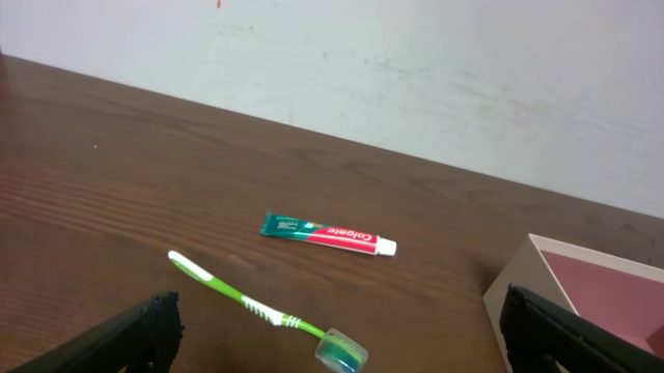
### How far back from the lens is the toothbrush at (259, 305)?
~27.8 cm

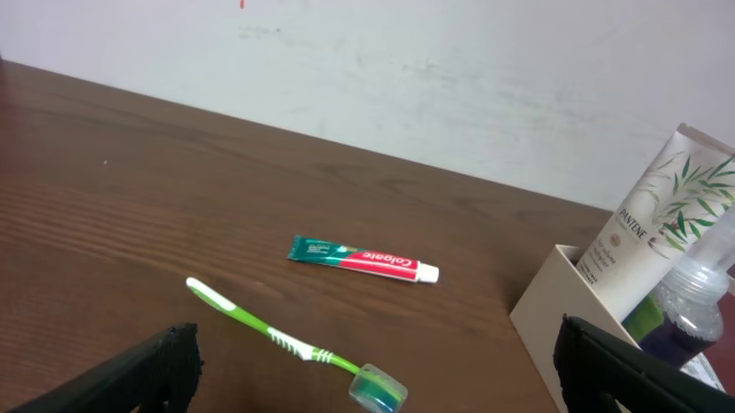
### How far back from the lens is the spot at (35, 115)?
~46.5 cm

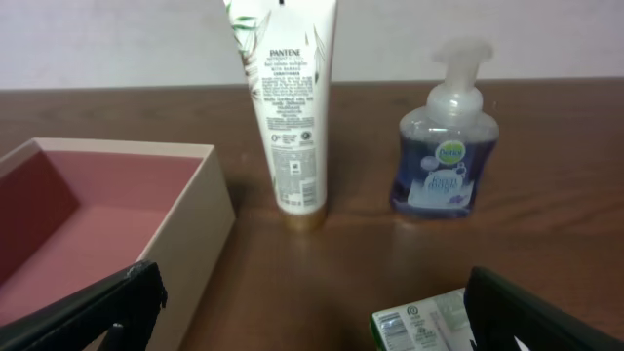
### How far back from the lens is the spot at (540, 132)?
~42.4 cm

